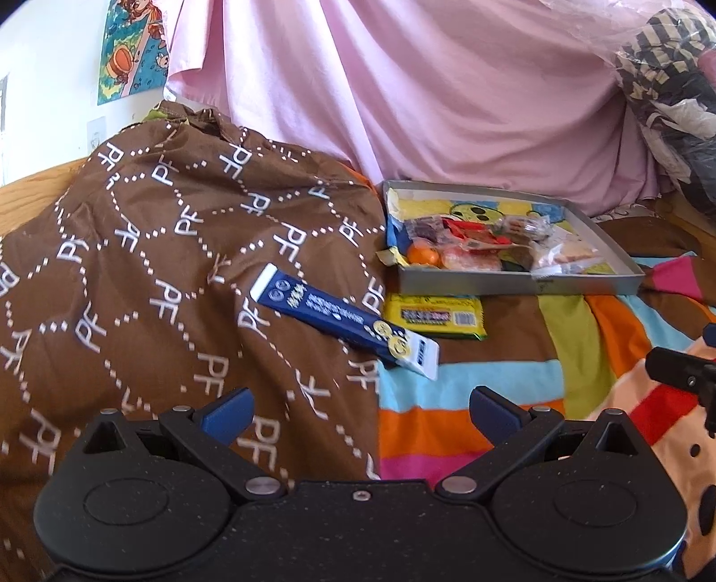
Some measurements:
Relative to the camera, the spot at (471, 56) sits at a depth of 43 centimetres.
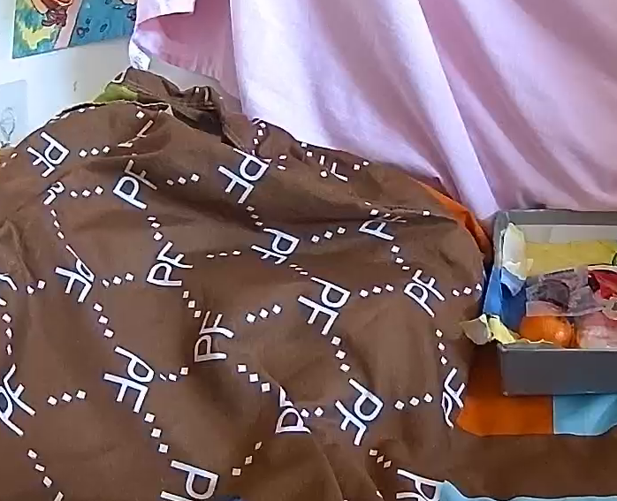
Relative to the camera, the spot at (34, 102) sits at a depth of 82 centimetres.
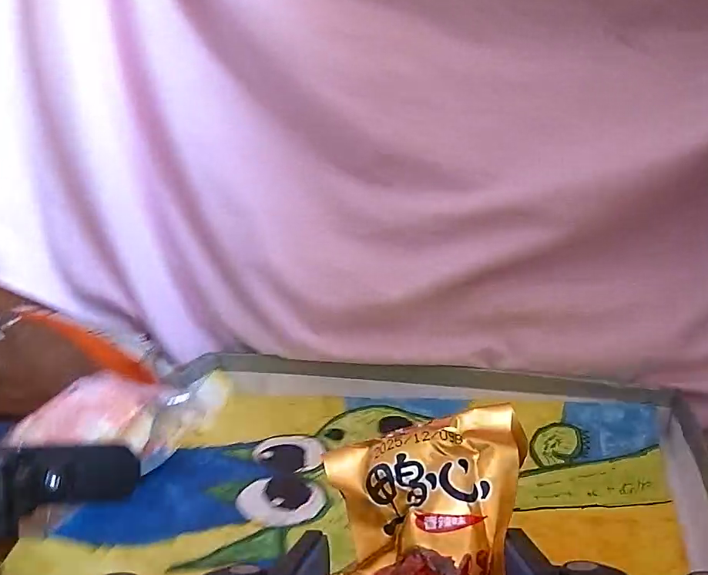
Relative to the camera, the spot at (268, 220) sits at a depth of 40 centimetres.
